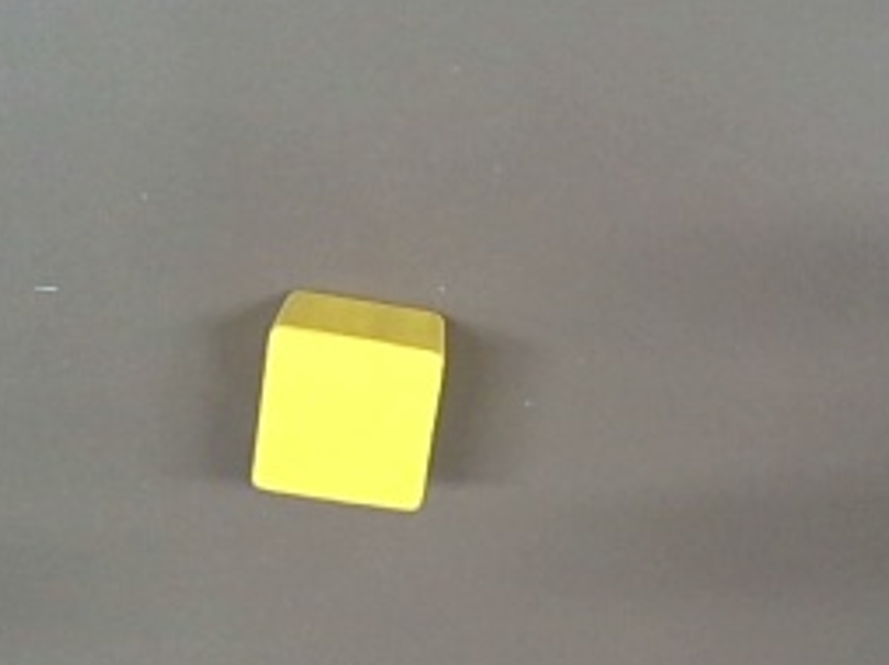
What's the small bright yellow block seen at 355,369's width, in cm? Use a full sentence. A gripper closing on the small bright yellow block seen at 355,369 needs an opening of about 4.8 cm.
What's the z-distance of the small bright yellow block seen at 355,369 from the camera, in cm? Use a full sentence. The small bright yellow block seen at 355,369 sits 37.9 cm from the camera.
